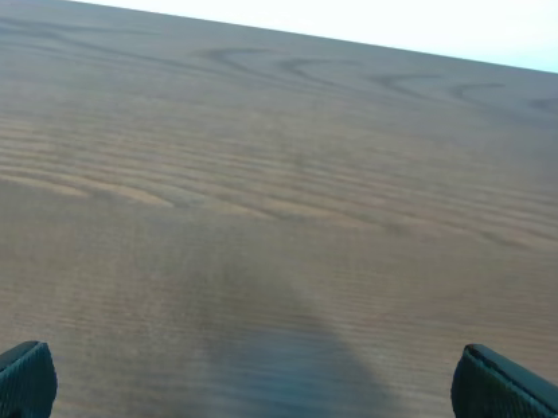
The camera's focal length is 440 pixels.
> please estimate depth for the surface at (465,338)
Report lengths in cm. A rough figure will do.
28 cm
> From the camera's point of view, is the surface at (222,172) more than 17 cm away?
yes
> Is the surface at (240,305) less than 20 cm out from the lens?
no
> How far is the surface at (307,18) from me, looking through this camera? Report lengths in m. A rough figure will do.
0.59 m
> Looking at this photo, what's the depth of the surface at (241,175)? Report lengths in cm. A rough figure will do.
35 cm
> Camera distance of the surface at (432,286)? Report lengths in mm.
304 mm
